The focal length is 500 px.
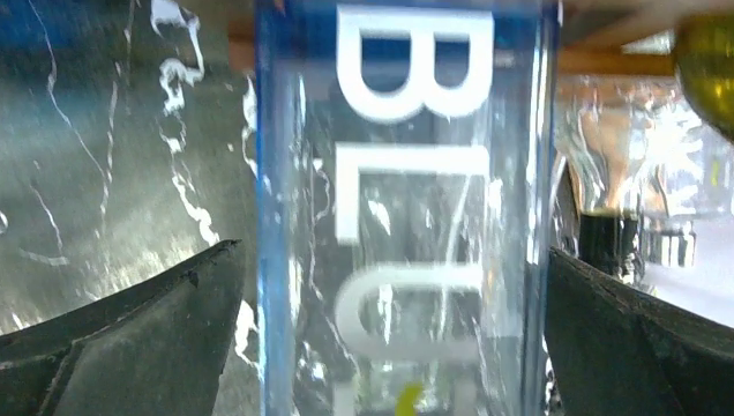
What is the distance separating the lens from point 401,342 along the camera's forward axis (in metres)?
0.103

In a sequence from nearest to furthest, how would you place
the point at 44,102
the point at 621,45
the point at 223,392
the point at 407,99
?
the point at 407,99 → the point at 621,45 → the point at 44,102 → the point at 223,392

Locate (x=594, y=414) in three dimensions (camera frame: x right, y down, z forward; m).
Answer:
(0.047, 0.043, 0.101)

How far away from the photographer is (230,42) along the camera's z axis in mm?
150

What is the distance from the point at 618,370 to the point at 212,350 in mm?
92

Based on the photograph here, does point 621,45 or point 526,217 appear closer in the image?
point 526,217

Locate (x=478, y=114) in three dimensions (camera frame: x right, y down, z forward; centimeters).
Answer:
(2.2, -1.8, 9.5)

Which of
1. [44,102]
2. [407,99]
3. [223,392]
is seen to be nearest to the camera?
[407,99]

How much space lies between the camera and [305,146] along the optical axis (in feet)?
0.313

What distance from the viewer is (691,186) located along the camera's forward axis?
31.4 centimetres

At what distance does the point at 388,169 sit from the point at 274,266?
0.030 meters

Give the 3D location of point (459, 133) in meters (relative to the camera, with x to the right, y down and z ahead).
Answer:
(0.018, -0.014, 0.096)

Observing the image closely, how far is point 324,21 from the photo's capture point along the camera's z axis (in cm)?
9.0

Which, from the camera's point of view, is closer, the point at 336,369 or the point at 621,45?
the point at 336,369

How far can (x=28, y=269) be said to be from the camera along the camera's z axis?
0.195 meters

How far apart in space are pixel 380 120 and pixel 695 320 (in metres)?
0.067

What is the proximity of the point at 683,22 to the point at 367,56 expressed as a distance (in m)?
0.088

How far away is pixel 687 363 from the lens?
6.8 cm

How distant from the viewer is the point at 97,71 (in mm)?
204

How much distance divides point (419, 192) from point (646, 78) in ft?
0.348

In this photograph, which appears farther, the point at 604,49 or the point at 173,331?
the point at 604,49

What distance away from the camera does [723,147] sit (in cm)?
31.6

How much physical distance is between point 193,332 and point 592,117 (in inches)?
7.50
